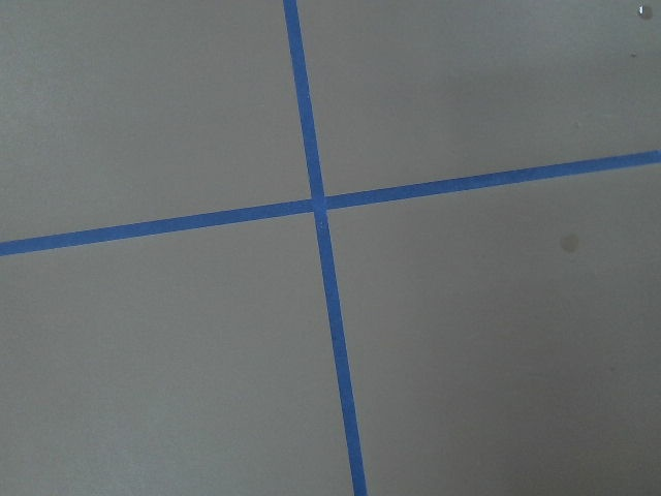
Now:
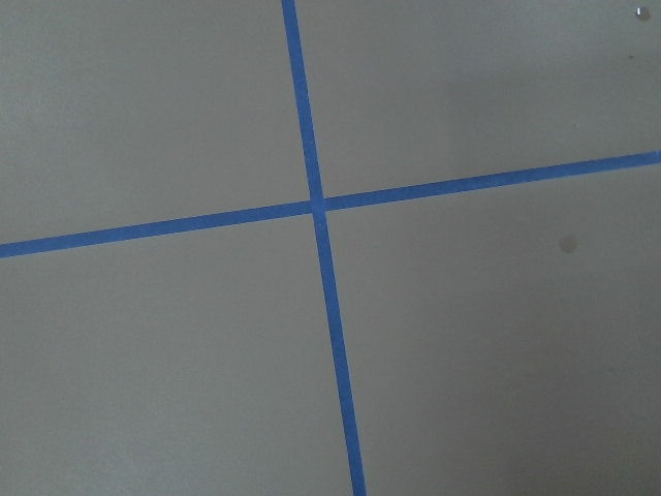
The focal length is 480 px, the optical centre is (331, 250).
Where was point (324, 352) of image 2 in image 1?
[325, 351]
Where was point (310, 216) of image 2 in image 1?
[311, 215]
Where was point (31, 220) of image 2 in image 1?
[31, 218]
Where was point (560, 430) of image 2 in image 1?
[561, 429]
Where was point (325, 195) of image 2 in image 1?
[326, 194]
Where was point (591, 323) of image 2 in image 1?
[592, 323]
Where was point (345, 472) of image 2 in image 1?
[345, 471]
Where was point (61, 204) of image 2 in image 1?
[61, 202]
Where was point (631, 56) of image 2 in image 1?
[633, 55]
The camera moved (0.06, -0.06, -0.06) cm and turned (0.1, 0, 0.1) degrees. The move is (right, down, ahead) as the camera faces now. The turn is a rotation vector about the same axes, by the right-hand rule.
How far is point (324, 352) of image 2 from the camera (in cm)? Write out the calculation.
Match in image 1: (325, 351)
Lens distortion: small
With the camera's turn undone = (325, 351) rotated by (-0.1, 0, -0.1) degrees = (325, 352)
Shift in x = 325 − 324 = 1 px, too small to triangulate
Estimated depth ≈ 36.8 cm
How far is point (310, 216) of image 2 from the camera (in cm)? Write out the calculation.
Match in image 1: (311, 215)
Lens distortion: small
With the camera's turn undone = (311, 215) rotated by (-0.1, 0, -0.1) degrees = (311, 216)
Shift in x = 311 − 310 = 1 px, too small to triangulate
Estimated depth ≈ 36.6 cm
